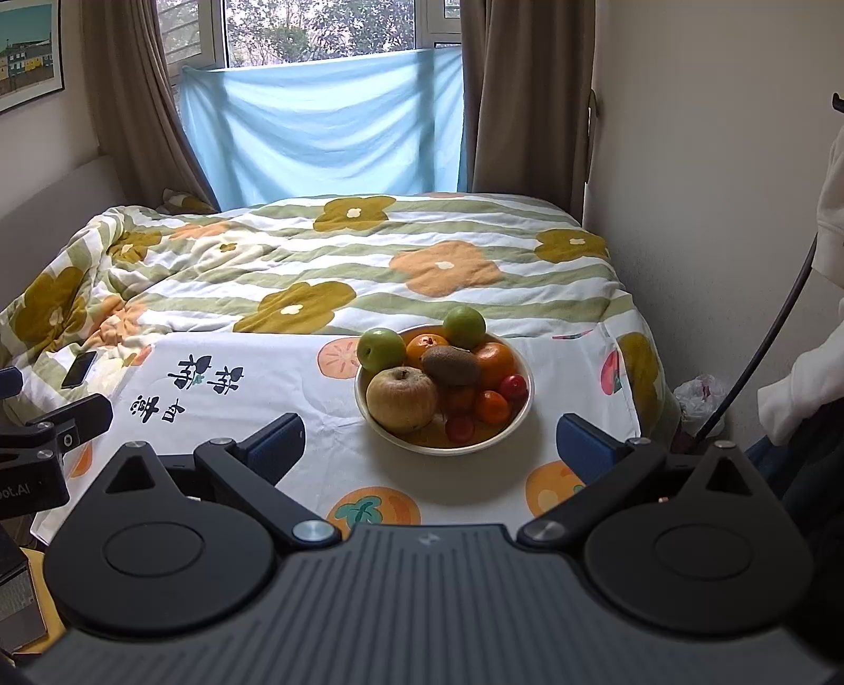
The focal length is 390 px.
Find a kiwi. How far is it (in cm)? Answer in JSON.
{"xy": [449, 364], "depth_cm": 40.2}
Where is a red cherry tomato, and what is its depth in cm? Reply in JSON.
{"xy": [458, 427], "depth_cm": 39.2}
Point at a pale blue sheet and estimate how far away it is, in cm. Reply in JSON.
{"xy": [373, 124], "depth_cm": 152.7}
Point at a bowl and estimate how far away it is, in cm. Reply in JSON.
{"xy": [426, 438], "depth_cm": 40.2}
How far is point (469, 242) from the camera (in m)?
1.141
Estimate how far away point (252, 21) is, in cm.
120.1
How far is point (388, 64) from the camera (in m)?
1.368
